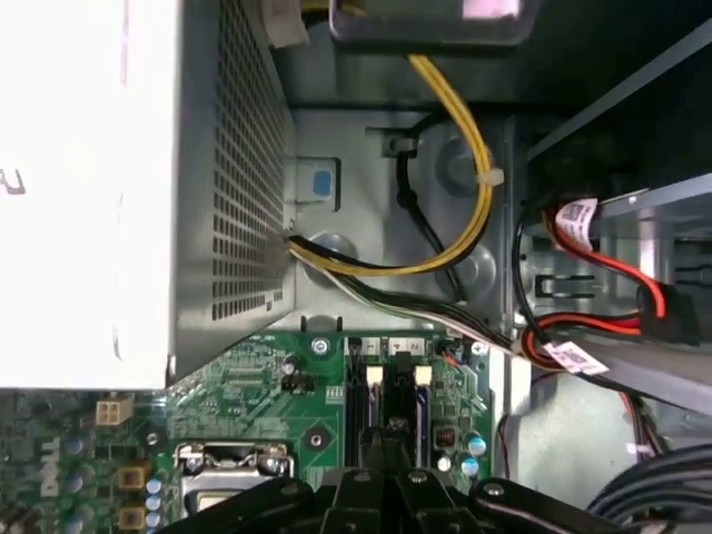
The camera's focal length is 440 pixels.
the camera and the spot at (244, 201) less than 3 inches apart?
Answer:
No.
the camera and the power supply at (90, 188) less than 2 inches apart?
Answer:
No.
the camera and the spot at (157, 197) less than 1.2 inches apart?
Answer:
No.
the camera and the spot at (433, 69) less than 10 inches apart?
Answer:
Yes.
